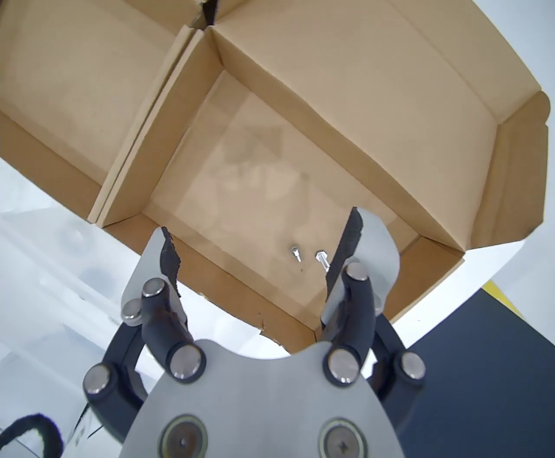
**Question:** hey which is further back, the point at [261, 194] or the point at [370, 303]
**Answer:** point at [261, 194]

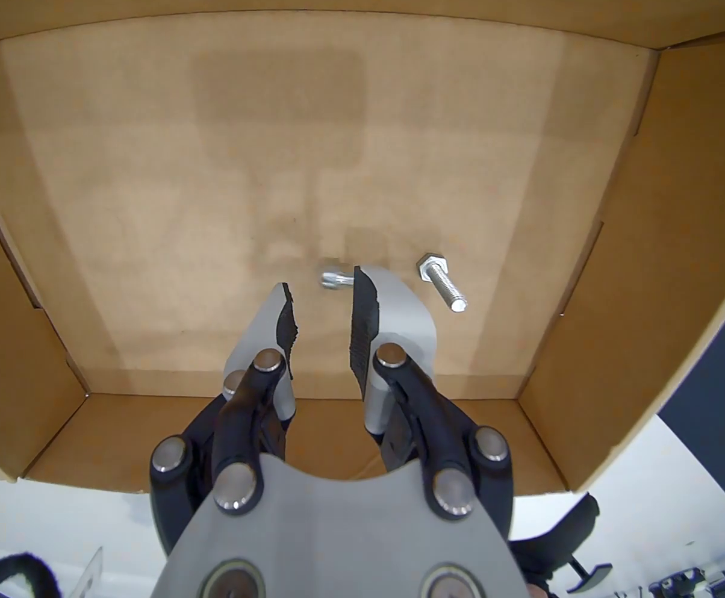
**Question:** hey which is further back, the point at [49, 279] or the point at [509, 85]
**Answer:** point at [49, 279]

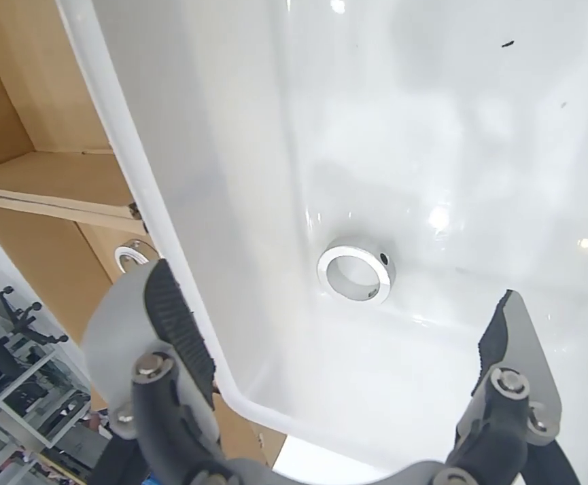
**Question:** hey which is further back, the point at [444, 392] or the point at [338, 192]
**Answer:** point at [444, 392]

